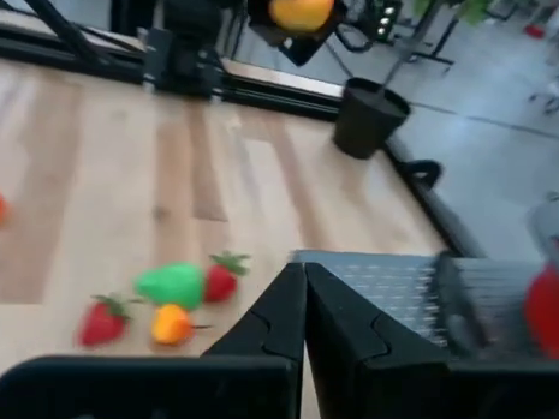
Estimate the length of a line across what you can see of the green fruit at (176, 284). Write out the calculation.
Actual span ≈ 6.0 cm
Edges: (138, 276), (203, 290)
Span in the image = √((203 − 138)² + (290 − 276)²) = 66 px
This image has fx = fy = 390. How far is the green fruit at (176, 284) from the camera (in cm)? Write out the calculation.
Depth = focal length × actual span / span in the image = 390 × 6.0 / 66 = 35.5 cm
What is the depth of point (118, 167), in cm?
46.5
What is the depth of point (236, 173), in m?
0.528
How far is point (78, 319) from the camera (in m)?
0.317
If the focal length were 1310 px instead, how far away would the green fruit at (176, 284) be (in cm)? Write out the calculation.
Depth = focal length × actual span / span in the image = 1310 × 6.0 / 66 = 119.1 cm
